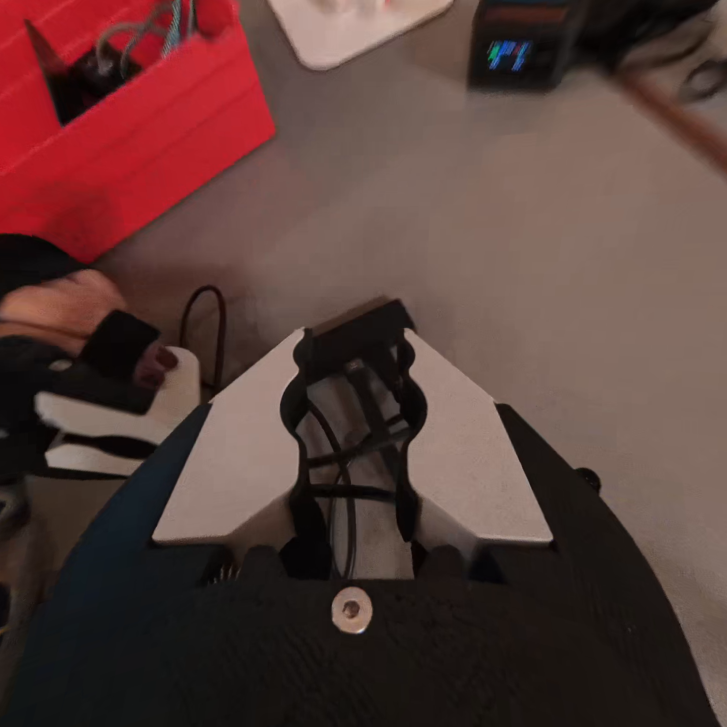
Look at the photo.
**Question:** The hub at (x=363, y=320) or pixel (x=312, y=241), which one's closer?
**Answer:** The hub at (x=363, y=320).

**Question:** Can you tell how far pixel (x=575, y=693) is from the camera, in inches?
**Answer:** Approximately 1.7 inches.

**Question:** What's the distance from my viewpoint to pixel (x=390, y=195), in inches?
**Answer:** Approximately 11.8 inches.

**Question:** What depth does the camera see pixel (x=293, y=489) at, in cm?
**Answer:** Approximately 7.1 centimetres.

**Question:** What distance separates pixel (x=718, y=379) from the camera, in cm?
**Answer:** Approximately 22.4 centimetres.

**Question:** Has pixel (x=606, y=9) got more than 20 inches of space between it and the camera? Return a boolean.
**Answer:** False

